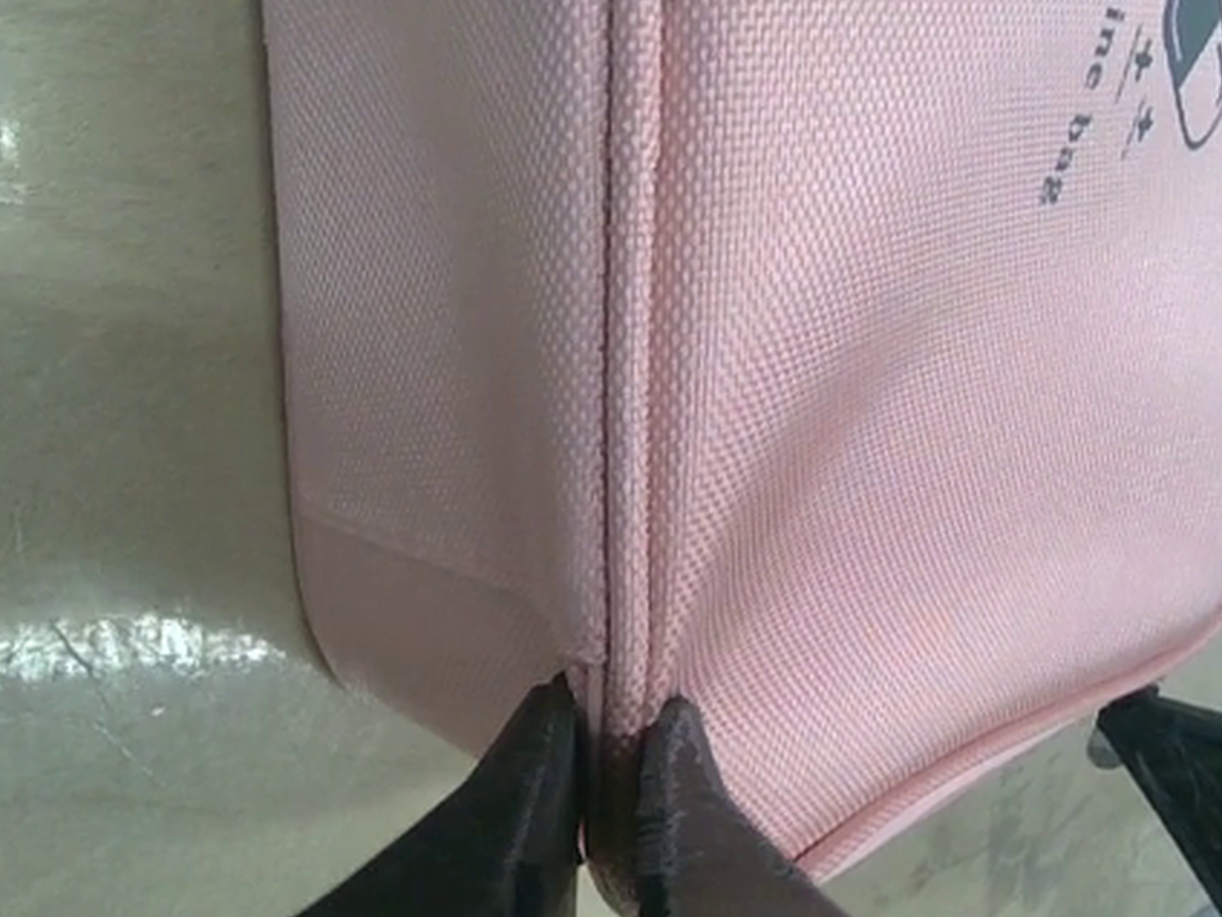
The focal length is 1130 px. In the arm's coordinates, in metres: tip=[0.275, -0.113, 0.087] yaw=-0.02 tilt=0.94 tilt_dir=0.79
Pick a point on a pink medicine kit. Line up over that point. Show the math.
Pink medicine kit: pixel (943, 341)
Where the gripper would land: (321, 586)
Gap right in the image ~ 0.049 m
Gap up in the image ~ 0.047 m
Image right, in the arm's axes = (cos(yaw), sin(yaw)) = (cos(-0.02), sin(-0.02)) = (1.000, -0.020)
Image up, in the arm's axes = (-sin(yaw), cos(yaw)) = (0.020, 1.000)
Move = gap right * image right + gap up * image up = 0.049 * (1.000, -0.020) + 0.047 * (0.020, 1.000) = (0.050, 0.046) m
New position = tip + move = (0.275, -0.113) + (0.050, 0.046) = (0.325, -0.067) m
Length of the move = sqrt(0.050**2 + 0.046**2) = 0.068 m
Lined up before the move (within 0.02 m)? 0.068 >= 0.02, so no
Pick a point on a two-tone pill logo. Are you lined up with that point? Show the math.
Two-tone pill logo: pixel (1191, 44)
Where the gripper would land: (321, 586)
Gap right in the image ~ 0.117 m
Gap up in the image ~ 0.095 m
Image right, in the arm's axes = (cos(yaw), sin(yaw)) = (cos(-0.02), sin(-0.02)) = (1.000, -0.020)
Image up, in the arm's axes = (-sin(yaw), cos(yaw)) = (0.020, 1.000)
Move = gap right * image right + gap up * image up = 0.117 * (1.000, -0.020) + 0.095 * (0.020, 1.000) = (0.119, 0.093) m
New position = tip + move = (0.275, -0.113) + (0.119, 0.093) = (0.394, -0.020) m
Length of the move = sqrt(0.119**2 + 0.093**2) = 0.151 m
Lined up (within 0.02 m)? 0.151 >= 0.02, so no
